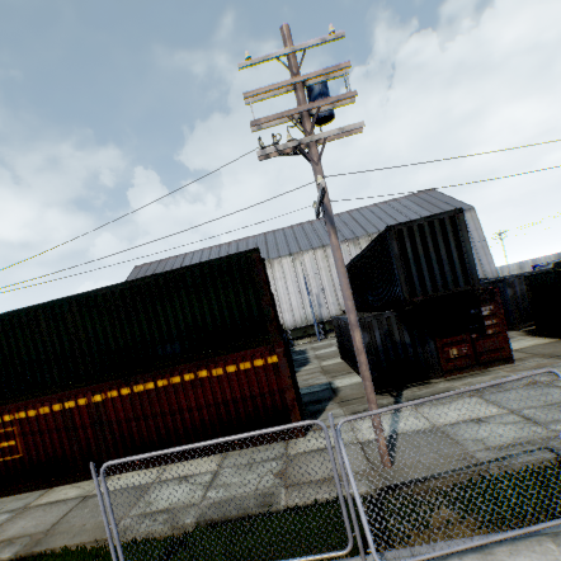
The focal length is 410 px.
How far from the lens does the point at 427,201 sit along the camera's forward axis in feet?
197

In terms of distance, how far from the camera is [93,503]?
10.1 metres

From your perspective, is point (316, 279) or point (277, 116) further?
point (316, 279)

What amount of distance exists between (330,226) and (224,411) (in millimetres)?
6763

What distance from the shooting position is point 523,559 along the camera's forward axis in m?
5.10

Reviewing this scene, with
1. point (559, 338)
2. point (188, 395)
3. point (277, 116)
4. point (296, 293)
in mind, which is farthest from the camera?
point (296, 293)

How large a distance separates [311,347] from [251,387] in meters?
30.0

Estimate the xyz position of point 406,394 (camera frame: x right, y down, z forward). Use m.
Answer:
(4.53, 4.16, 14.69)

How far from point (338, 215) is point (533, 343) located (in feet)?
155

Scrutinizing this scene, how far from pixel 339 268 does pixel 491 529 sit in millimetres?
5463

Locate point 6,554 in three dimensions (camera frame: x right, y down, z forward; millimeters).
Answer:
(-6126, 6107, 8016)

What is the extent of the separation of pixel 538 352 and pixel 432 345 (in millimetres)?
4562

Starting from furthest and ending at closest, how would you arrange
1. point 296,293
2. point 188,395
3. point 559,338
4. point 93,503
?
point 296,293, point 559,338, point 188,395, point 93,503

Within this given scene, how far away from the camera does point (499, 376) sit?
569 inches

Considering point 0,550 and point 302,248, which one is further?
point 302,248

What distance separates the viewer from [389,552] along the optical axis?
571cm

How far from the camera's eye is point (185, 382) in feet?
40.6

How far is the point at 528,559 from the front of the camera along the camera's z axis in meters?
5.09

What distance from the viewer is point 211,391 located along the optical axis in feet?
40.5

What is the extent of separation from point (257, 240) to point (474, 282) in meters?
49.3

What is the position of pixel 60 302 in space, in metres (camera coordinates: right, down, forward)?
(-7.16, 0.74, 12.67)

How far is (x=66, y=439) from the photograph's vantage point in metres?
12.3

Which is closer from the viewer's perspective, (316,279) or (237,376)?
(237,376)
